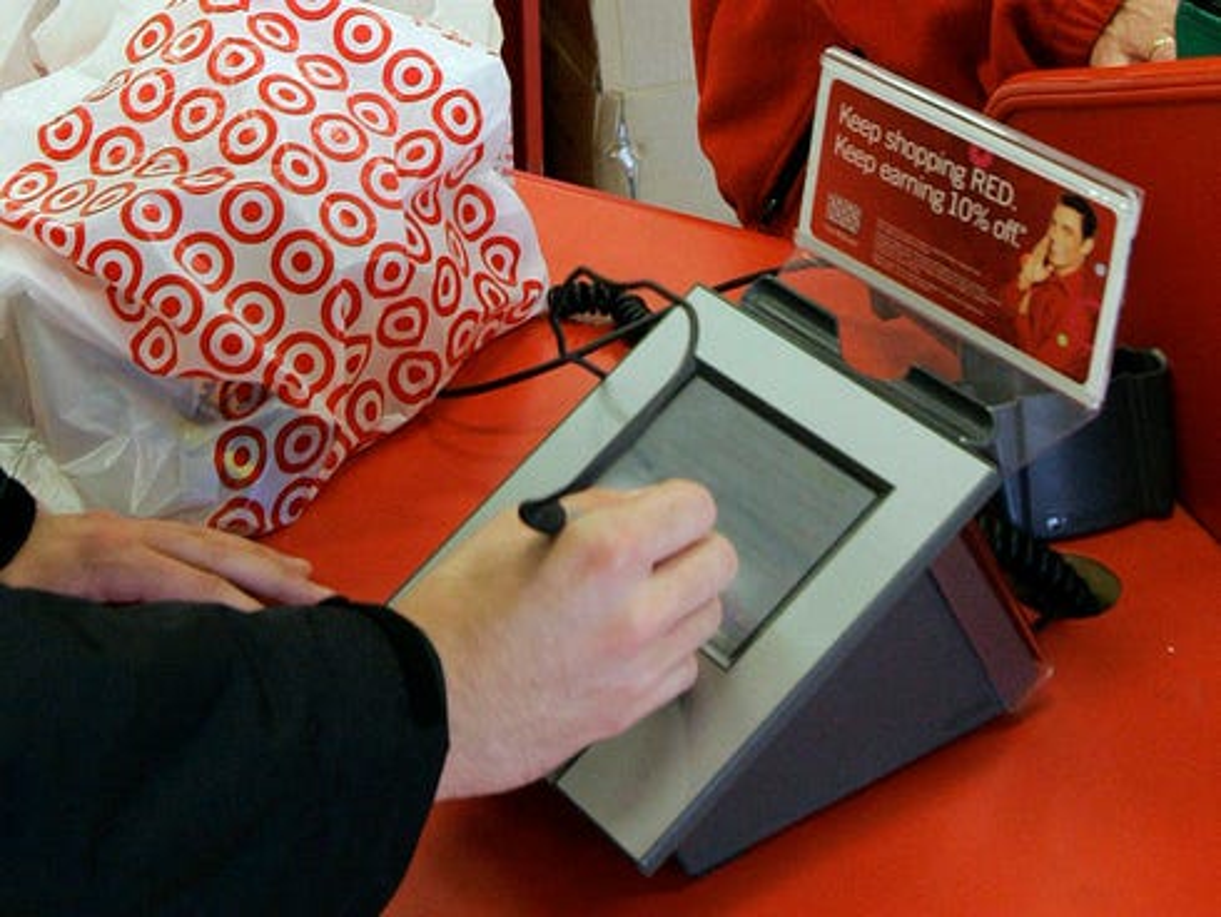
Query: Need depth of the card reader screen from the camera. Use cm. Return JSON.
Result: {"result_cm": 106.4}
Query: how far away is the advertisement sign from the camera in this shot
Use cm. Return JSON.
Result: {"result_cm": 108.6}
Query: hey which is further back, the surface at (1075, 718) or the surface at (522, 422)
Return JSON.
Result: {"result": "surface at (522, 422)"}
